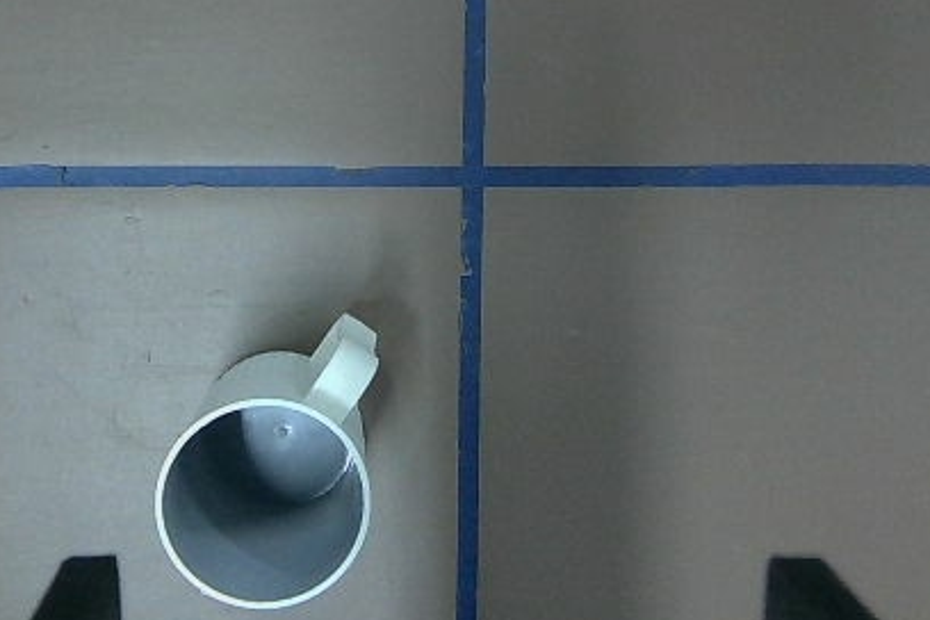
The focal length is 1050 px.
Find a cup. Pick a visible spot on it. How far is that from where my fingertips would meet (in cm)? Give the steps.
Where the fingertips would meet: at (434, 580), depth: about 16.0 cm
Cup: at (263, 495), depth: about 49.8 cm
Ahead = object depth - fingertip depth = 49.8 - 16.0 = 33.8 cm
Right of the fingertips: about -5.6 cm
Down from the fingertips: about 8.3 cm
Distance = sqrt(ahead^2 + right^2 + down^2) = sqrt(33.8^2 + (-5.6)^2 + 8.3^2) = 35.3 cm
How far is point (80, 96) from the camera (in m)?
0.486
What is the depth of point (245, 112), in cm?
48.7
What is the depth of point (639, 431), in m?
0.501
